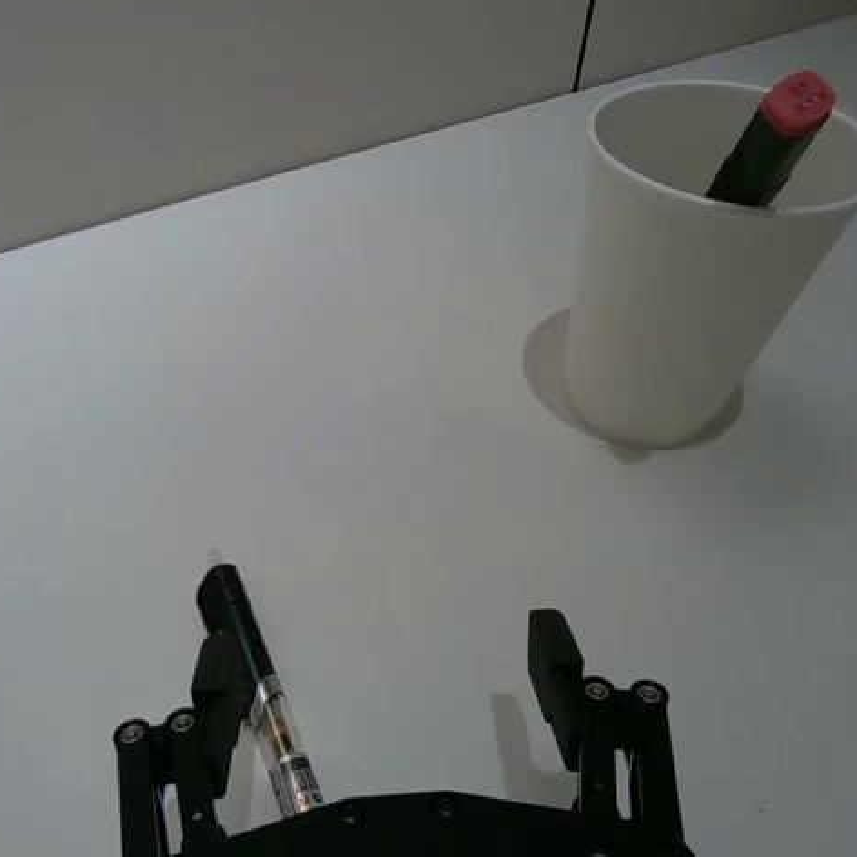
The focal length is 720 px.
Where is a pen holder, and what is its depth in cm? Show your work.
Location: (670, 295)
Opposite edges: (587, 177), (783, 318)
Span in the image = sqrt((783 - 587)^2 + (318 - 177)^2) = 241 px
Physical span: about 8.0 cm
Distance from the camera = focal length * physical span / span in the image = 720 * 8.0 / 241 = 23.9 cm
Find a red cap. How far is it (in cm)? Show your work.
Location: (801, 100)
Opposite edges: (778, 82), (820, 124)
Span in the image = sqrt((820 - 778)^2 + (124 - 82)^2) = 59 px
Physical span: about 1.4 cm
Distance from the camera = focal length * physical span / span in the image = 720 * 1.4 / 59 = 17.1 cm
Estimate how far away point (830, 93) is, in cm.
16.3
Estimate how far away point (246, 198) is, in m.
0.405
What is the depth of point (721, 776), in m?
0.199
